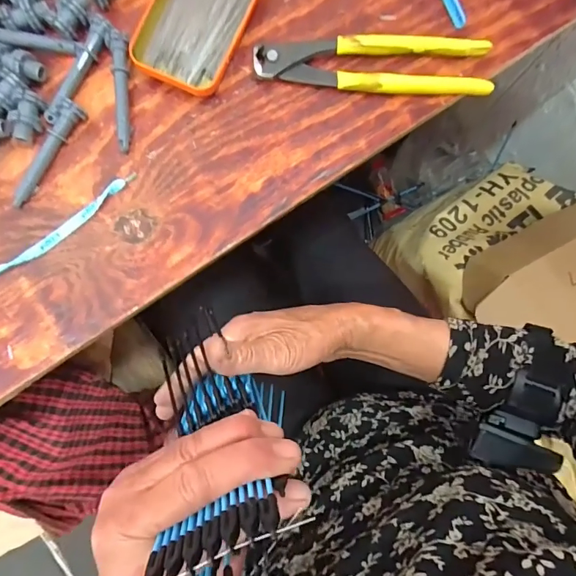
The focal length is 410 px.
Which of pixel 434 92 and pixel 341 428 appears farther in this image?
pixel 341 428

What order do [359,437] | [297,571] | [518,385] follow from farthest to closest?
1. [359,437]
2. [518,385]
3. [297,571]

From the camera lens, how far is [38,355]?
326 millimetres

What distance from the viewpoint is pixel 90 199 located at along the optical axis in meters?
0.34

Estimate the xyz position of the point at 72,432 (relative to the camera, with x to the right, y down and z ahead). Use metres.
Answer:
(-0.313, 0.209, 0.599)

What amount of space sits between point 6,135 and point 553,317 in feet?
2.32

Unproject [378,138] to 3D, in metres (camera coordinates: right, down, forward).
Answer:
(0.079, -0.130, 0.358)

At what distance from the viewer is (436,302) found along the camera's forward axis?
2.312ft

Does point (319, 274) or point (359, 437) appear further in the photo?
point (319, 274)

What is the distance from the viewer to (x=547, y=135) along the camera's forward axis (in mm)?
899

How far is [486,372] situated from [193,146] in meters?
0.30

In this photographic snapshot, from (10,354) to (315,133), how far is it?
1.010 feet

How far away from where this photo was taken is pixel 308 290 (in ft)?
1.94

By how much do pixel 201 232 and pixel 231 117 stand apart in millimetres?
105

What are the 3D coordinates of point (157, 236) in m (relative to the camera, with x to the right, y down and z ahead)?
(-0.108, -0.042, 0.339)

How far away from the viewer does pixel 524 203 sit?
2.490 feet

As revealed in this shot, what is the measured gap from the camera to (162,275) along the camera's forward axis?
13.17 inches

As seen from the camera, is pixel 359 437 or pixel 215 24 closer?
pixel 215 24

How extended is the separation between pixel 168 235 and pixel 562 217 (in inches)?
27.09

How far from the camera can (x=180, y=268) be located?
336 millimetres

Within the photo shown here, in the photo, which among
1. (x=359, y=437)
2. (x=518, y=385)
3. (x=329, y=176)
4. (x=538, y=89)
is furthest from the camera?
(x=538, y=89)

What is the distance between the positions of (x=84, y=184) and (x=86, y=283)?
0.08 metres

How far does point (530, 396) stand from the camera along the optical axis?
0.30 meters
